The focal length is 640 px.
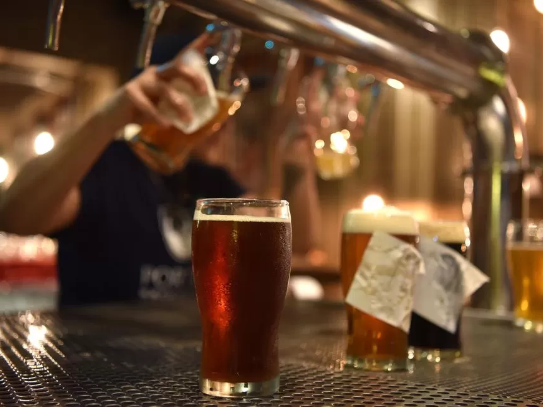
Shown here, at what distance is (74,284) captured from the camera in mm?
2033

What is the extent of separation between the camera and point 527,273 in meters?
1.33

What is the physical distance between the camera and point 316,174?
4.90 metres

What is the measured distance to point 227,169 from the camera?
2586mm

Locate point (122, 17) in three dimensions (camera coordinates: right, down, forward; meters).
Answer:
(-0.93, -1.16, 4.03)

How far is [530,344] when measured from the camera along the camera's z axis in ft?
3.61

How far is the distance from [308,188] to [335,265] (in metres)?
1.94

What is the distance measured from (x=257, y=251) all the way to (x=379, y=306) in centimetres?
24

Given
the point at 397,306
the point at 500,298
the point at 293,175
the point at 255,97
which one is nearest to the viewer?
the point at 397,306

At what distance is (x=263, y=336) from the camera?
0.71m

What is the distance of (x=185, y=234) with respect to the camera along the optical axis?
2281mm

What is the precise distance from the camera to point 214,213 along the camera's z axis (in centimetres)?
70

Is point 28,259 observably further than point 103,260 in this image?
Yes

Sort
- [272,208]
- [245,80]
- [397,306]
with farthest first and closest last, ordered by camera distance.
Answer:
1. [245,80]
2. [397,306]
3. [272,208]

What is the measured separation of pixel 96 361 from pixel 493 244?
0.99m

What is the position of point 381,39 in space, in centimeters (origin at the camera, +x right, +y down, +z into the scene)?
(19, -28, 110)

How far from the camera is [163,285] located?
2169 mm

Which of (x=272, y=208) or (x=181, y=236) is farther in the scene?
(x=181, y=236)

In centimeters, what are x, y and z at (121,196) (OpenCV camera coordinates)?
(-49, -2, 209)

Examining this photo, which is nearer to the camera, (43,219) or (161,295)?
(43,219)

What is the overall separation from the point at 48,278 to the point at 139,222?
1823mm

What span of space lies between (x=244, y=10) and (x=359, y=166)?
403 centimetres

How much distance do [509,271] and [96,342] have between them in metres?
0.94
